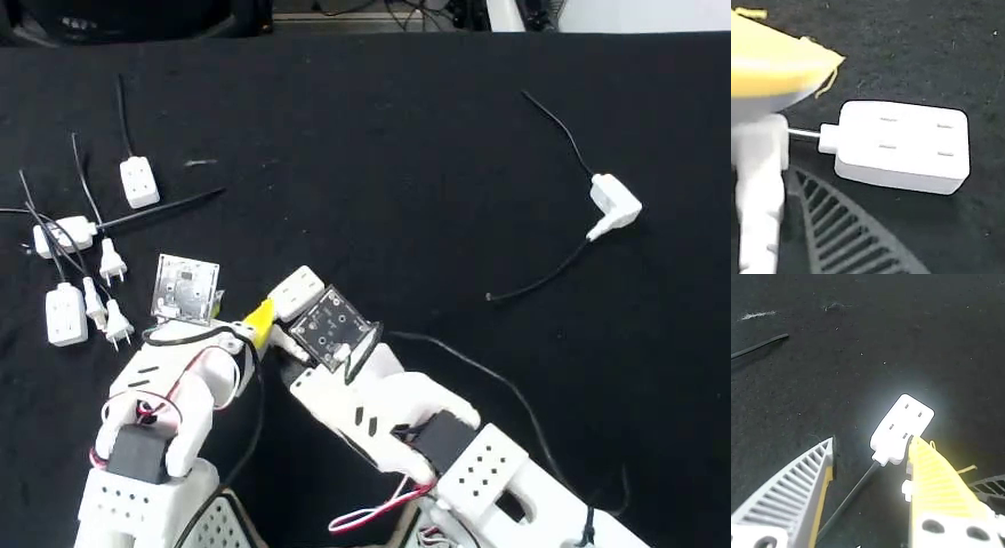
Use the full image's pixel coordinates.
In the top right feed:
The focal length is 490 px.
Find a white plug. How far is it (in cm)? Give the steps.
Location: (758, 193)
Opposite edges: (737, 207), (783, 204)
Size in pixels = sqrt((783 - 737)^2 + (207 - 204)^2) = 46 px
Real size ≈ 1.1 cm
Distance from the camera = focal length * real size / size in pixels = 490 * 1.1 / 46 = 11.7 cm
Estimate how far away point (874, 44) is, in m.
0.234
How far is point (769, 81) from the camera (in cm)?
10.7
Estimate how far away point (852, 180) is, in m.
0.200
